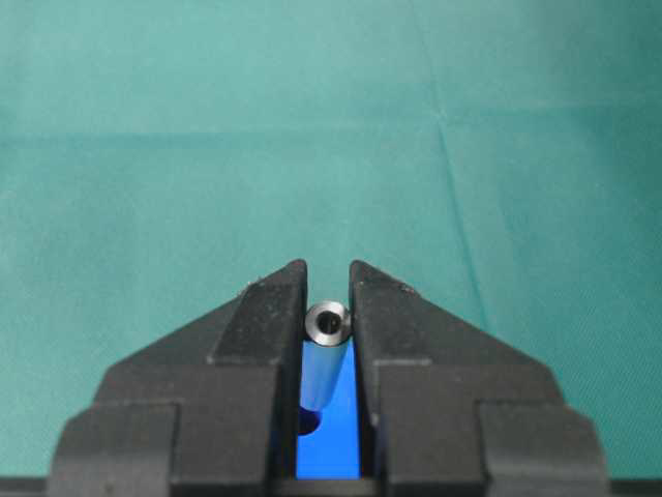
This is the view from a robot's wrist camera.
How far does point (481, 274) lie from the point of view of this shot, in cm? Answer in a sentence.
Point (481, 274) lies at roughly 29.6cm from the camera.
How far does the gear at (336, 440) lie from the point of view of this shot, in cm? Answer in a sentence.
The gear at (336, 440) lies at roughly 21.2cm from the camera.
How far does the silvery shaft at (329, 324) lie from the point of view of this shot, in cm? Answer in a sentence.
The silvery shaft at (329, 324) lies at roughly 14.3cm from the camera.
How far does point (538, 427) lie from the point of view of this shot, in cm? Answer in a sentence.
Point (538, 427) lies at roughly 8.1cm from the camera.
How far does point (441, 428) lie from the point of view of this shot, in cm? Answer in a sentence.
Point (441, 428) lies at roughly 8.1cm from the camera.
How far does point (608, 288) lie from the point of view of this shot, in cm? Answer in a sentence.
Point (608, 288) lies at roughly 29.5cm from the camera.
